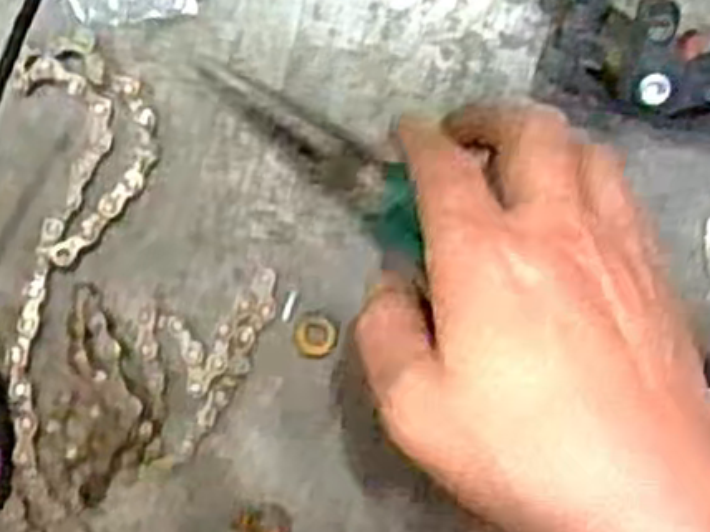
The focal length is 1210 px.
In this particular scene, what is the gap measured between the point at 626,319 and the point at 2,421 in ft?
0.84

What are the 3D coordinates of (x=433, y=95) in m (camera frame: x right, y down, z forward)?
(0.030, -0.066, 0.468)

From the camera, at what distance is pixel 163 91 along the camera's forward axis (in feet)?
1.54

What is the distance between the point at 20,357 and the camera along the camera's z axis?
0.46 meters

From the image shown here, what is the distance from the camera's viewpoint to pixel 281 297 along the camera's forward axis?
1.535 feet

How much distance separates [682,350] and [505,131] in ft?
0.30

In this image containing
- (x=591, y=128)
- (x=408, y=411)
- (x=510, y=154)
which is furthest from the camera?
(x=591, y=128)

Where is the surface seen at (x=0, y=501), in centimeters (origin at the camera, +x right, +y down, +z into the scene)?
(-13.6, 9.0, 46.7)

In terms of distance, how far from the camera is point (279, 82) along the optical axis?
46.9 cm

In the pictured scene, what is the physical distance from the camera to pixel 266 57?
0.47 meters

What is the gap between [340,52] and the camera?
46.7 cm

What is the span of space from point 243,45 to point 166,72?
31mm

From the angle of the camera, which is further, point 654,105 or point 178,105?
point 178,105

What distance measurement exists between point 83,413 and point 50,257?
6.1 centimetres

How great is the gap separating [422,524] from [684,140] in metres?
0.18

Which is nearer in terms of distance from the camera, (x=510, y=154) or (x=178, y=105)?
(x=510, y=154)

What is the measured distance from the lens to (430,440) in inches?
12.94

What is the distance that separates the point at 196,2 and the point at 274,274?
0.352 ft

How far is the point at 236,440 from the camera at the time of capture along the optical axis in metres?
0.48

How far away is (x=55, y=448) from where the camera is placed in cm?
46.6

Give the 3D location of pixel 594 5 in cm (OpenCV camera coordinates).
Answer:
(8.9, -9.7, 44.9)

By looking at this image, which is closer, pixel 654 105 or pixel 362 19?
pixel 654 105

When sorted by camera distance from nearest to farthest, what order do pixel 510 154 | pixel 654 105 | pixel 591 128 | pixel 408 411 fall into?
pixel 408 411 → pixel 510 154 → pixel 654 105 → pixel 591 128
